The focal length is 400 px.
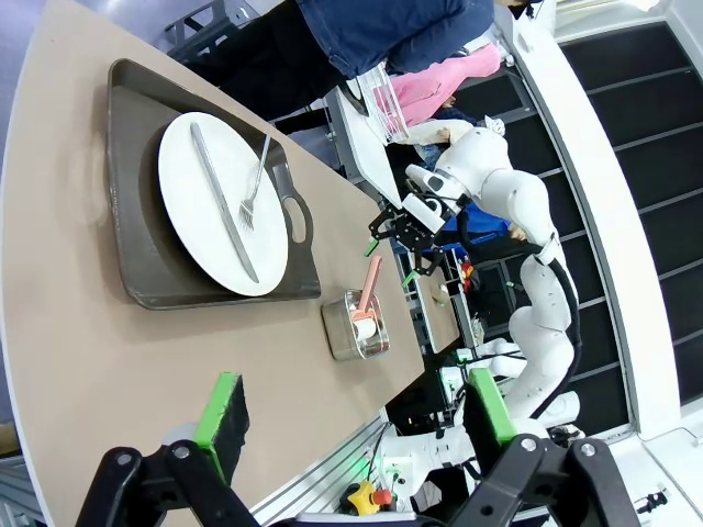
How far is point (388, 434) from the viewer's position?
1161 mm

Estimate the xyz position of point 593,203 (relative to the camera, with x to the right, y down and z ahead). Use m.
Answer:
(2.877, -0.779, 4.083)

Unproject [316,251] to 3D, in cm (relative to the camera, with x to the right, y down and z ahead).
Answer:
(-6.5, -3.4, 76.6)

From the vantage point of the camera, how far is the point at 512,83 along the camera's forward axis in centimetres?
472.9

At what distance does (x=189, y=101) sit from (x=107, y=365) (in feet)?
1.15

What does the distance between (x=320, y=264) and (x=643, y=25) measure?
6.04 meters

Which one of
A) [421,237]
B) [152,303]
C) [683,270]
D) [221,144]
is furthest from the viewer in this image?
[683,270]

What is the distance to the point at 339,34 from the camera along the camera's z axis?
978mm

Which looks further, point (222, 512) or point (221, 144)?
point (221, 144)

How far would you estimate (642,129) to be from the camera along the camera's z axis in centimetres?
377.9

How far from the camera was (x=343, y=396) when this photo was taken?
26.40 inches

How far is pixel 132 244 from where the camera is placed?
34.7 centimetres

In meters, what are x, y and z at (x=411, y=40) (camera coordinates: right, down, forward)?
(0.172, -0.647, 0.991)

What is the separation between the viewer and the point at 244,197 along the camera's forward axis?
1.796ft

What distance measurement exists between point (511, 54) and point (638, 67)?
1.80 meters

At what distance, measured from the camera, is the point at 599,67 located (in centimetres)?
398.7

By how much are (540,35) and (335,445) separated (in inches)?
223.81

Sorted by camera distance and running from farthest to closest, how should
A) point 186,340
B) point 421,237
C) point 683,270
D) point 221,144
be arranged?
1. point 683,270
2. point 421,237
3. point 221,144
4. point 186,340

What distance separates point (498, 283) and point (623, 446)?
262.7 centimetres

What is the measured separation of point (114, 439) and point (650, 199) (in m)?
5.24

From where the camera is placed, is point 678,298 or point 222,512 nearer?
point 222,512

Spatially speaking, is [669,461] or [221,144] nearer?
[221,144]

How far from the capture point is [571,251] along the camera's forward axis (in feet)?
14.68
